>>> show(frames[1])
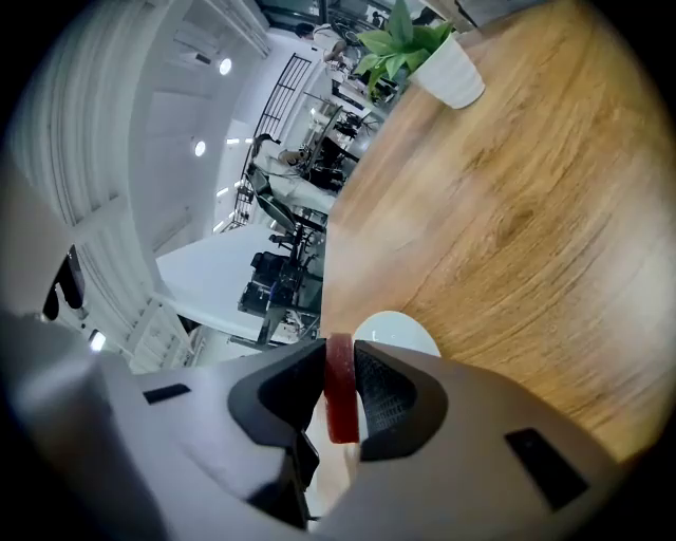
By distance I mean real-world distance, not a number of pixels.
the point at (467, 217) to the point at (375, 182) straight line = 12.7 in.
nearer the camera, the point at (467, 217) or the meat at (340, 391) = The meat at (340, 391).
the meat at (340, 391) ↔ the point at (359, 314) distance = 7.0 in.
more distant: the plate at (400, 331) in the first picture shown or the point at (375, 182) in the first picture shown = The point at (375, 182) in the first picture shown.
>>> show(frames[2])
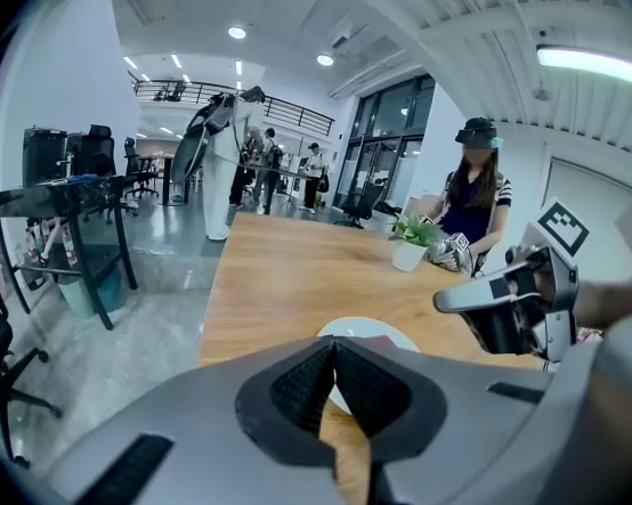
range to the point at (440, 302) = 6.0 in.
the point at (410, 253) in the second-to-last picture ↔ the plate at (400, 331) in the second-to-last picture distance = 4.0 in.
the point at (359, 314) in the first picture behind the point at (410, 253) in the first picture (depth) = 2.2 in.
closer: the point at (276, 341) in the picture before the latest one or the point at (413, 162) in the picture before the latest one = The point at (413, 162) in the picture before the latest one.
